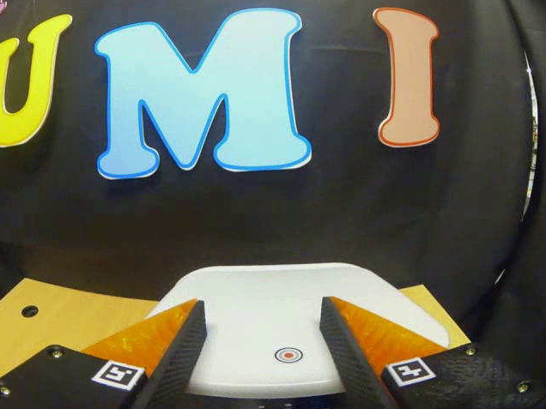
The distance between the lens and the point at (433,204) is 0.509 m.
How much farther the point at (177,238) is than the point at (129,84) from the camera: 0.125 m.
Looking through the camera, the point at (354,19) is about 0.339 m away.
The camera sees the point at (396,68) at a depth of 0.376 m.
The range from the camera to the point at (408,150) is 0.446 m.
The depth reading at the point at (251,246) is 0.484 m.
